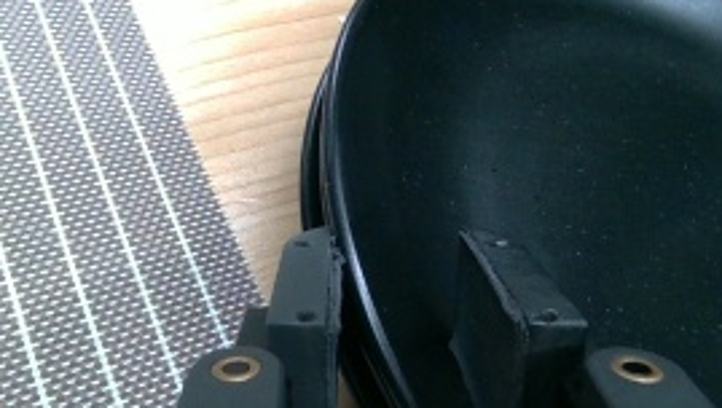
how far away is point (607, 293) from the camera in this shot It's about 16.1cm away.
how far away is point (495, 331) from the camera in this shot It's about 8.1cm away.
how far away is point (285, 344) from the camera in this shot It's about 7.3cm away.
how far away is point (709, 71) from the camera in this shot It's about 21.3cm away.
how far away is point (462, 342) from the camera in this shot It's about 9.7cm away.
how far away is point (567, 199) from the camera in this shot It's about 17.4cm away.
